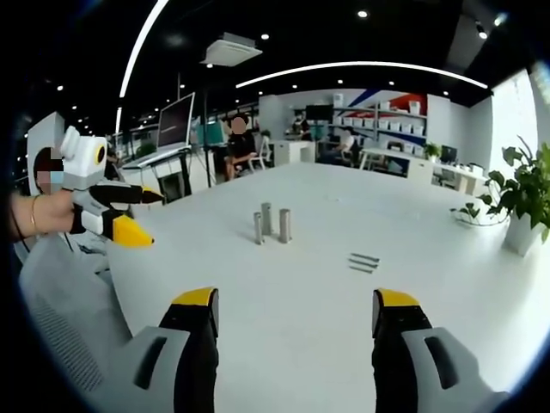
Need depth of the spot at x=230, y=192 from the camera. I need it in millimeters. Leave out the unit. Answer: 639
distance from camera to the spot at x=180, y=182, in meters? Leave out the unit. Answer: 2.096
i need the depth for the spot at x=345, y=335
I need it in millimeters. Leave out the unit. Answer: 166
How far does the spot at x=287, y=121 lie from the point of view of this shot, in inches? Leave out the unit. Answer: 217.9
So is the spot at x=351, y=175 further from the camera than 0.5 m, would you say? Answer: Yes.
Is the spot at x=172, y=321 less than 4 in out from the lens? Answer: Yes.
